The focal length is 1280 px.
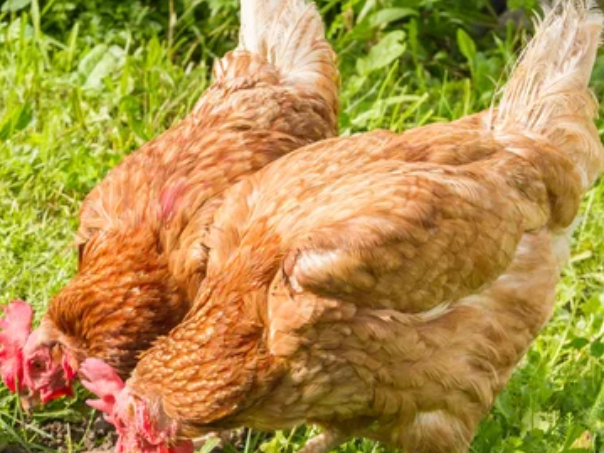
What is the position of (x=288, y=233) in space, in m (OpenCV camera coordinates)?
(-0.03, 0.02, 3.29)

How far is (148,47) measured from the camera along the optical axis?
5351 millimetres

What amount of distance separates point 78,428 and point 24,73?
6.28 feet

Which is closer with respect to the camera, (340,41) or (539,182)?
(539,182)

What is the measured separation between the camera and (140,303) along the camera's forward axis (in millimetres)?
3473

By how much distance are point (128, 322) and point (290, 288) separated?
56cm

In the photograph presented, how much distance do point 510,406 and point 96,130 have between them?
2.00 metres

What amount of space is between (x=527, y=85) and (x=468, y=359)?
91 cm

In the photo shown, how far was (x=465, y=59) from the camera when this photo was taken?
5.94 meters

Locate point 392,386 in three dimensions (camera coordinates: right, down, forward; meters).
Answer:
(0.23, 0.40, 3.23)

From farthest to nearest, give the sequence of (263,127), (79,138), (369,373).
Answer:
(79,138)
(263,127)
(369,373)

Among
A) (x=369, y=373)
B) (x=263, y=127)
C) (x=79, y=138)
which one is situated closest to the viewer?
(x=369, y=373)

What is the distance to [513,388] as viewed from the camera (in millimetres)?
4020

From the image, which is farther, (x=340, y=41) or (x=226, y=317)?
(x=340, y=41)

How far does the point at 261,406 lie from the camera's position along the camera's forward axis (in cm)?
319

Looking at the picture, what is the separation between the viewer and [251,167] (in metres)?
3.82

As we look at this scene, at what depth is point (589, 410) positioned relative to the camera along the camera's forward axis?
152 inches

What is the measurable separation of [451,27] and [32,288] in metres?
2.71

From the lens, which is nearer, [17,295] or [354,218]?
[354,218]

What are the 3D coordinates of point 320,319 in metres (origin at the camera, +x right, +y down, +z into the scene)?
(0.04, 0.22, 3.11)

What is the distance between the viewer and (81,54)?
215 inches

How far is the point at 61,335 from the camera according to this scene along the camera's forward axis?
3556 millimetres

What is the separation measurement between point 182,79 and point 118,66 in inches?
11.0
